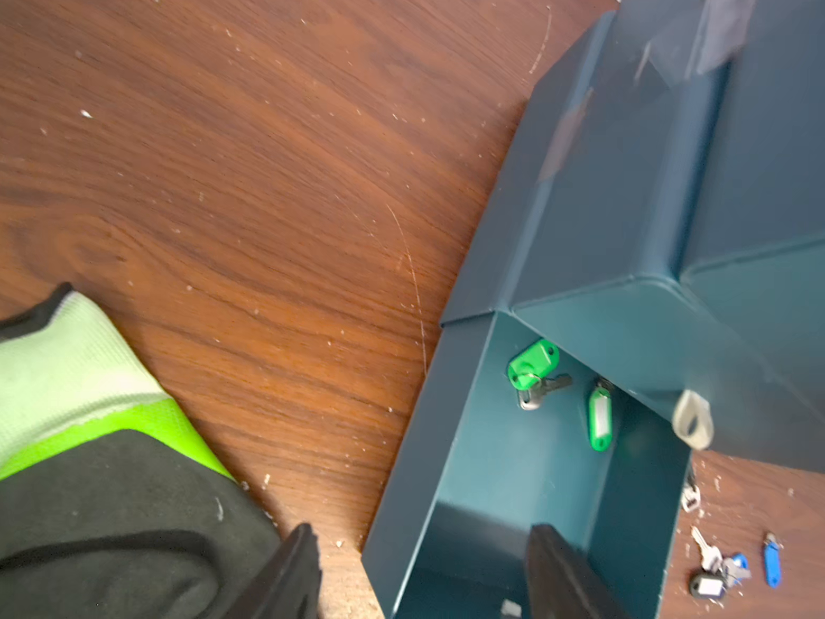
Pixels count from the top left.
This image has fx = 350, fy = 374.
How far in the gripper's pointing direction does the bottom drawer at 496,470 lie beyond the fingertips? (in cm) 11.9 centimetres.
Is the separation between the green tag at 598,406 and the tool tip below 10 centimetres? Write 1 for yes and 0 for no. 0
What's the lateral misalignment of the bottom drawer relative to the jaws? (in cm) Right 5.3 centimetres.
